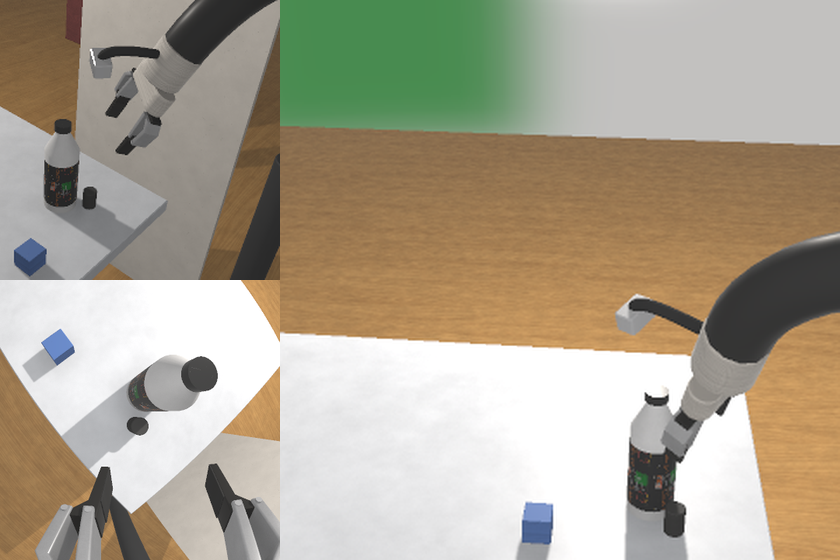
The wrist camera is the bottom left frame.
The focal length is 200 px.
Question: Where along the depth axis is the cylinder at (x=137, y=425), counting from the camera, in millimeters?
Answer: roughly 293 millimeters

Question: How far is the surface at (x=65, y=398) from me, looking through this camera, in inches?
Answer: roughly 11.9 inches

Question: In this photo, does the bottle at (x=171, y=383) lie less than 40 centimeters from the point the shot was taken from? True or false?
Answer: true

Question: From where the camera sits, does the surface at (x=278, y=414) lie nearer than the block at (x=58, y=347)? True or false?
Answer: false

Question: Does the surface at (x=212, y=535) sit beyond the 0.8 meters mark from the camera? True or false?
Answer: false

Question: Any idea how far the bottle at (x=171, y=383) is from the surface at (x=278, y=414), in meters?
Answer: roughly 1.733 meters

